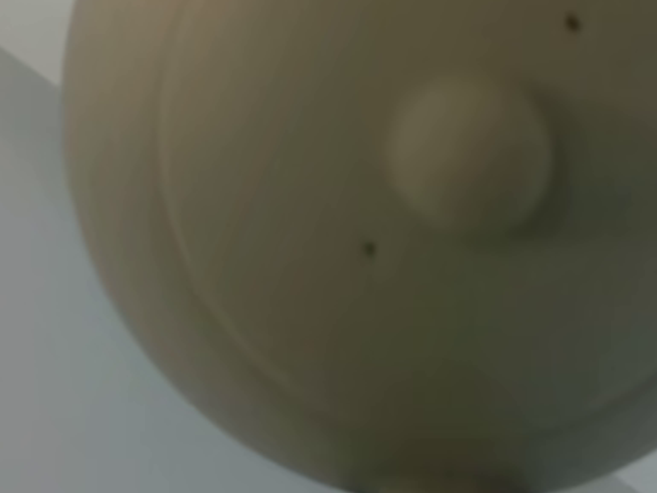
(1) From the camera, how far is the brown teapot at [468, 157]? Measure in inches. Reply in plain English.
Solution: Seen from the camera, the brown teapot at [468, 157] lies at a depth of 3.7 inches.
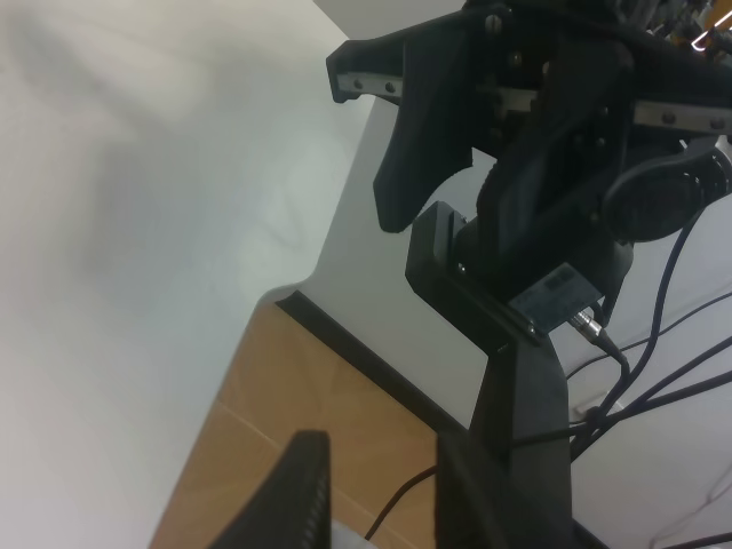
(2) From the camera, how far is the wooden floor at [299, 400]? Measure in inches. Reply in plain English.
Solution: Seen from the camera, the wooden floor at [299, 400] lies at a depth of 51.5 inches.
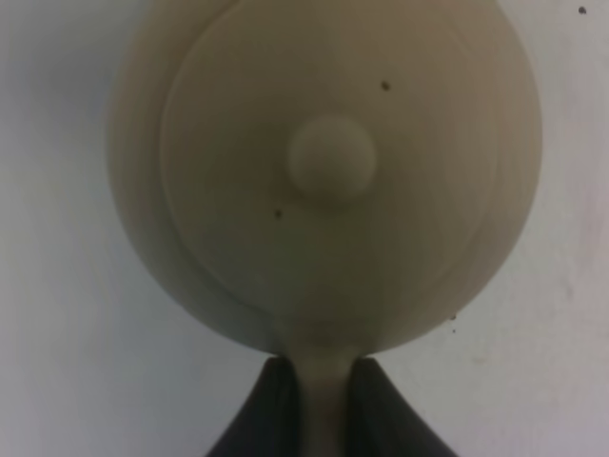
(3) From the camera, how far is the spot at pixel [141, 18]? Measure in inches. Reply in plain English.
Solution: Seen from the camera, the spot at pixel [141, 18] lies at a depth of 6.8 inches.
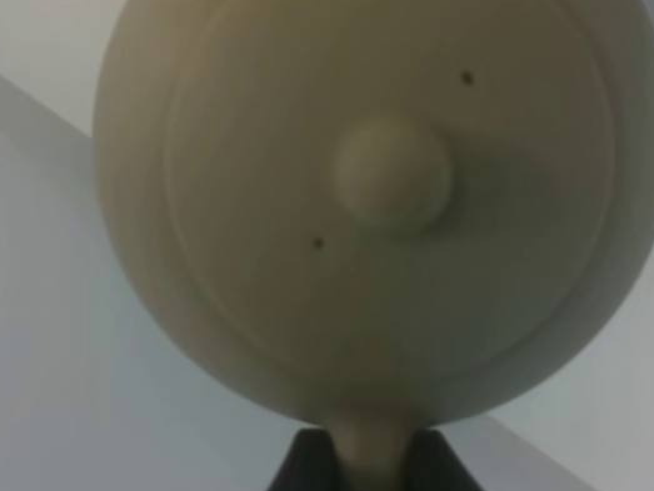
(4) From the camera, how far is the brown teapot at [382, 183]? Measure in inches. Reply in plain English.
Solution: Seen from the camera, the brown teapot at [382, 183] lies at a depth of 3.8 inches.
